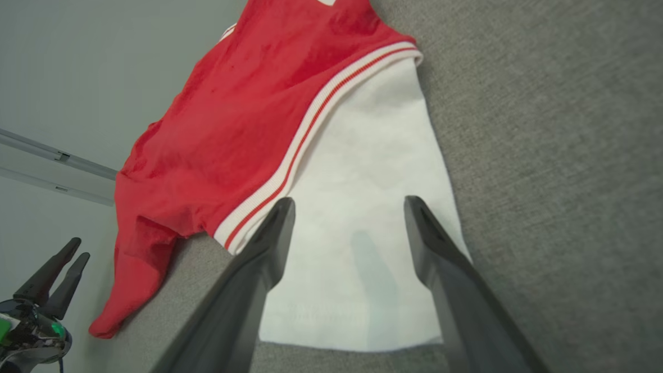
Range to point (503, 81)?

100 millimetres

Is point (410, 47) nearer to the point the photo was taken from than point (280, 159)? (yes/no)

Yes

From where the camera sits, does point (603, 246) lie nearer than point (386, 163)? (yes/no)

Yes

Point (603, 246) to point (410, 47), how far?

100 millimetres

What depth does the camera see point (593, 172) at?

79 millimetres

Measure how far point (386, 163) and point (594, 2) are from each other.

92 millimetres

